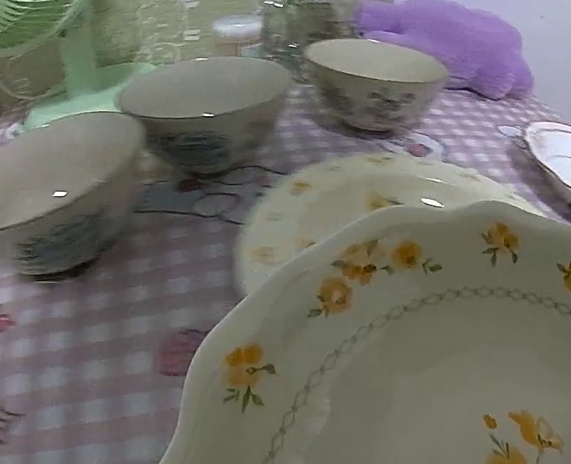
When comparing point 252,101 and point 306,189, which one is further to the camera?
point 252,101

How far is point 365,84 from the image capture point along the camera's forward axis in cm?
32.9

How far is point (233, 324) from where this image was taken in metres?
0.11

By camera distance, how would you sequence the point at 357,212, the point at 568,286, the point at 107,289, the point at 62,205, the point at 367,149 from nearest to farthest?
1. the point at 568,286
2. the point at 62,205
3. the point at 107,289
4. the point at 357,212
5. the point at 367,149

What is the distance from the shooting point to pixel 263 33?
0.46 m

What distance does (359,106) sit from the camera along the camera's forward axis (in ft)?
1.15

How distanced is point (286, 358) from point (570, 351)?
0.10 metres

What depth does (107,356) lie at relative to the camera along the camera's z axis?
0.701ft

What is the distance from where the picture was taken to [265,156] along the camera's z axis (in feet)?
1.18

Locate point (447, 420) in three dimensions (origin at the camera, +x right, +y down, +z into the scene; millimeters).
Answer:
(49, 54, 118)

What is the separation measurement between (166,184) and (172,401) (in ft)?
0.60

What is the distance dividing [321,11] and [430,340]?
16.11 inches

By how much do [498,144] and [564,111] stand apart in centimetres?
37.4

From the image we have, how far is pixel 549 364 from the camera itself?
0.13 metres

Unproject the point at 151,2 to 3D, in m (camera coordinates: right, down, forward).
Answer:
(-0.165, -0.300, 0.495)

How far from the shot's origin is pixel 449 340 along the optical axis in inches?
5.13

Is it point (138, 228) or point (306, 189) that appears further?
point (138, 228)

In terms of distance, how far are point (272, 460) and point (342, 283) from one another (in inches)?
2.02

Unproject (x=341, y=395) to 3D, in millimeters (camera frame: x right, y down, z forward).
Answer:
(15, 44, 114)

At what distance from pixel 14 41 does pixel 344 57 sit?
302 mm

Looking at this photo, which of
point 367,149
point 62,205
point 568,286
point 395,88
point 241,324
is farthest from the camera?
point 367,149

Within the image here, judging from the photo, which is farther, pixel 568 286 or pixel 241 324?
pixel 568 286

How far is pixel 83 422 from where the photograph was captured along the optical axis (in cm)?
18.5
